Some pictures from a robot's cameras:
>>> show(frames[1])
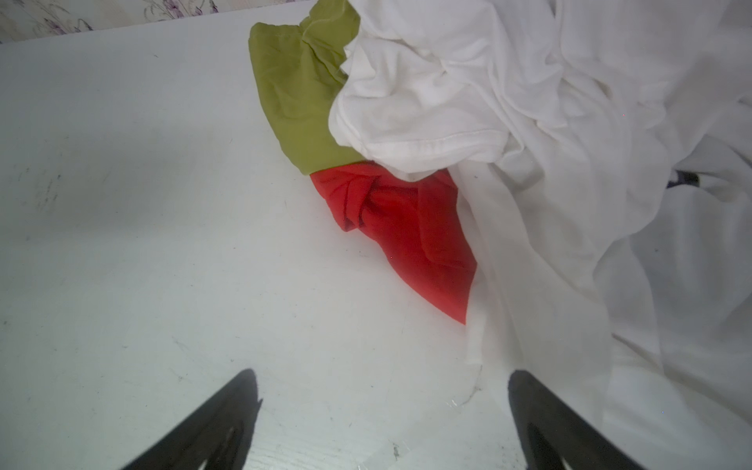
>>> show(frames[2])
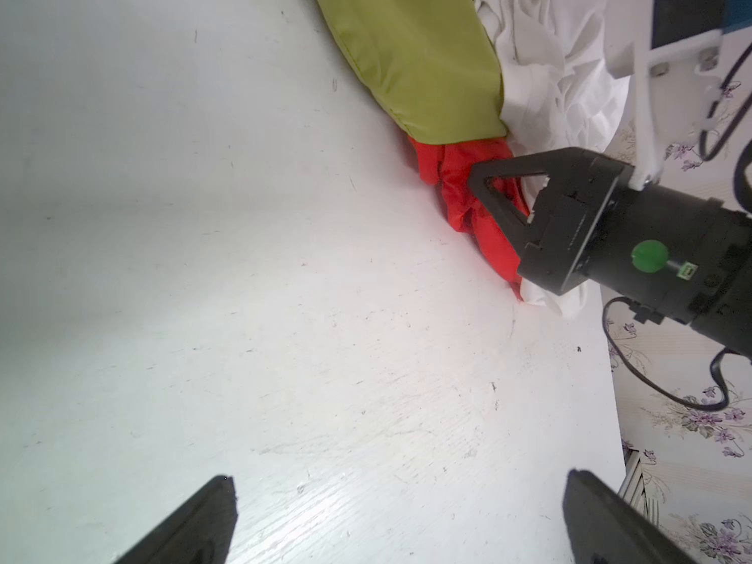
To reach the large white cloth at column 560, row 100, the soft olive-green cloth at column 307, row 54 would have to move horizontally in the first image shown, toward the right.
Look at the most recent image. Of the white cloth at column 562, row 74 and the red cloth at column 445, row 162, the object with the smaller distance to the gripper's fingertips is the red cloth.
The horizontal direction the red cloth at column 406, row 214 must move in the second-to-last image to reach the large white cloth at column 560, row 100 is right.
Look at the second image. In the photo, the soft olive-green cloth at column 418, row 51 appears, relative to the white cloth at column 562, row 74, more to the left.
